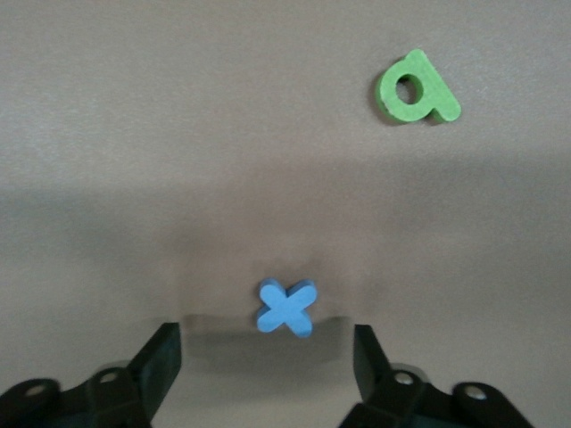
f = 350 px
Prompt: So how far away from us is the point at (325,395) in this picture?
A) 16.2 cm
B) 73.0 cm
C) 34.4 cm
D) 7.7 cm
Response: A)

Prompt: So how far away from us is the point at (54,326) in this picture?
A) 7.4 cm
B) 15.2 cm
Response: B)

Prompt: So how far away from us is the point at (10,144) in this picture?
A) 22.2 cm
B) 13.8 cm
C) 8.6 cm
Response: B)

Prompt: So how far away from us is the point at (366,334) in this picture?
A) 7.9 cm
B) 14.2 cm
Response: B)

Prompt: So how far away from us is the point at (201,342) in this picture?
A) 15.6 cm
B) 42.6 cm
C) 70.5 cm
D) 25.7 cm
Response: A)

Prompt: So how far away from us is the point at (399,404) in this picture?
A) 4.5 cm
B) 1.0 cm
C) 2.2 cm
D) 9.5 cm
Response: D)

